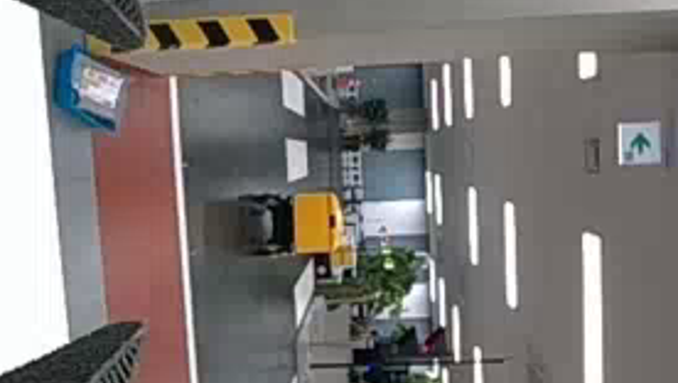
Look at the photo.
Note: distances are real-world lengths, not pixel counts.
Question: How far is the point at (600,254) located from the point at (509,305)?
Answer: 2.89 metres.

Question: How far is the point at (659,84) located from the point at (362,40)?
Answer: 1.88 metres.

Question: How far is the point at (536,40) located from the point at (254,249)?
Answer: 3.27 metres.

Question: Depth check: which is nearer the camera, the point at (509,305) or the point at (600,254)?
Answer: The point at (600,254).

